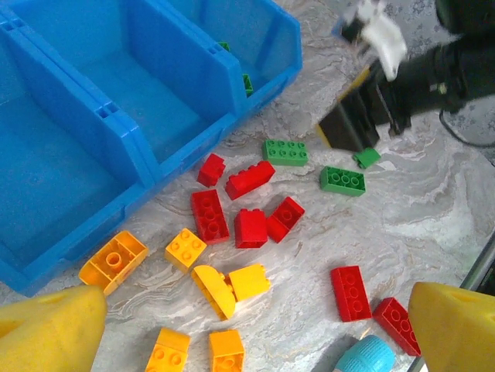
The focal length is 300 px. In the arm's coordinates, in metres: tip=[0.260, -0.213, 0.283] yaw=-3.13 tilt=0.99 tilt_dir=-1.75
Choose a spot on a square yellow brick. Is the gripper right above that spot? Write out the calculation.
Square yellow brick: at (186, 248)
Where the gripper would land: (187, 340)
Offset right in the image ~ -0.012 m
Offset up in the image ~ 0.087 m
Image right, in the arm's axes = (cos(yaw), sin(yaw)) = (cos(-3.13), sin(-3.13)) = (-1.000, -0.012)
Image up, in the arm's axes = (-sin(yaw), cos(yaw)) = (0.012, -1.000)
Move = offset right * image right + offset up * image up = -0.012 * (-1.000, -0.012) + 0.087 * (0.012, -1.000) = (0.013, -0.087) m
New position = tip + move = (0.260, -0.213) + (0.013, -0.087) = (0.273, -0.300) m
Length of the move = sqrt(0.013**2 + (-0.087)**2) = 0.088 m
Lined up (within 0.02 m)? 0.088 >= 0.02, so no
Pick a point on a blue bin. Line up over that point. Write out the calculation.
Blue bin: at (121, 91)
Where the gripper would land: (187, 340)
Offset right in the image ~ -0.126 m
Offset up in the image ~ 0.314 m
Image right, in the arm's axes = (cos(yaw), sin(yaw)) = (cos(-3.13), sin(-3.13)) = (-1.000, -0.012)
Image up, in the arm's axes = (-sin(yaw), cos(yaw)) = (0.012, -1.000)
Move = offset right * image right + offset up * image up = -0.126 * (-1.000, -0.012) + 0.314 * (0.012, -1.000) = (0.130, -0.312) m
New position = tip + move = (0.260, -0.213) + (0.130, -0.312) = (0.390, -0.525) m
Length of the move = sqrt(0.130**2 + (-0.312)**2) = 0.338 m
Already lined up (within 0.02 m)? 0.338 >= 0.02, so no
